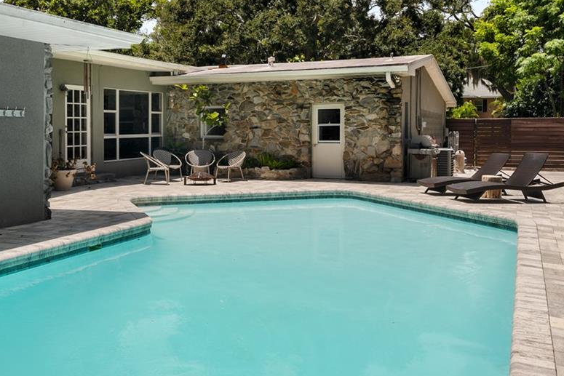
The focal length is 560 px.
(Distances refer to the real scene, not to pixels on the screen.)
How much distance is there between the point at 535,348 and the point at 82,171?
37.0 ft

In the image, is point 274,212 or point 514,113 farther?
point 514,113

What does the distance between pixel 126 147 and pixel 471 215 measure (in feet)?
29.8

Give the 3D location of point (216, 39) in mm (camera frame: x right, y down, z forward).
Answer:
(-3222, -7297, 26761)

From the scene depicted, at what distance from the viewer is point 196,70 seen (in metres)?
16.1

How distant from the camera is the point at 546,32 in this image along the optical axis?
22.9m

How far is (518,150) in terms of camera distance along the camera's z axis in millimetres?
19824

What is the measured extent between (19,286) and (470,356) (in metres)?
4.55

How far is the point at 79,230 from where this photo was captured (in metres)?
7.69

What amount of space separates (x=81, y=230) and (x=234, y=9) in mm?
20502

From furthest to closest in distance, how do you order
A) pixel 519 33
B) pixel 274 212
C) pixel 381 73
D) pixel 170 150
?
1. pixel 519 33
2. pixel 170 150
3. pixel 381 73
4. pixel 274 212

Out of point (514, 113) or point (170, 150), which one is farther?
point (514, 113)

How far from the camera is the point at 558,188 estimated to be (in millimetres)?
13270

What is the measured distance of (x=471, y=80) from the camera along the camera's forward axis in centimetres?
3122

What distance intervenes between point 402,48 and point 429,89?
850 centimetres

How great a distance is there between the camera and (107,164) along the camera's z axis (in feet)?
46.6

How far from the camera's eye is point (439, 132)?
1938 cm

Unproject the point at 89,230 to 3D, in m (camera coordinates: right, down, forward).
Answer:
(-2.66, 0.57, 7.69)

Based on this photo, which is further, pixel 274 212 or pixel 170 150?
pixel 170 150

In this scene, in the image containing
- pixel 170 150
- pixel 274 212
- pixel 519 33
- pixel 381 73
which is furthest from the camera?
pixel 519 33

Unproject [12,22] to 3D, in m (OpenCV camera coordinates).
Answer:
(-3.43, -2.11, 6.81)

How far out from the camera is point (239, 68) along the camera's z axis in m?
15.8

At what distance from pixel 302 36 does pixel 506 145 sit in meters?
9.92
